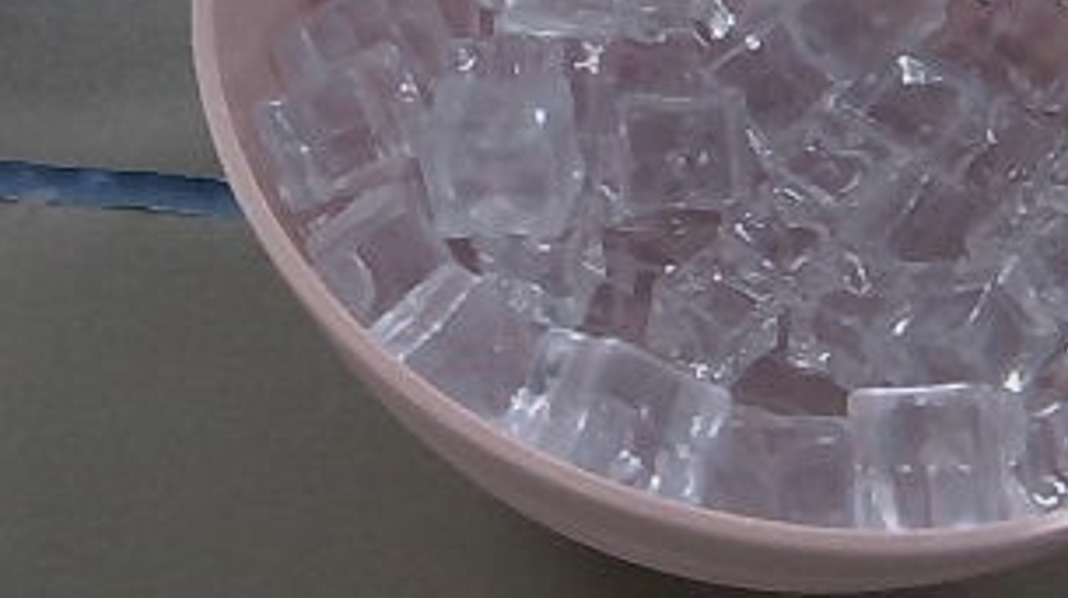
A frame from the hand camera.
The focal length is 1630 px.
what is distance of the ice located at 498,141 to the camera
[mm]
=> The depth is 289 millimetres.
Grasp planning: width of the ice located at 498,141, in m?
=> Approximately 0.03 metres.
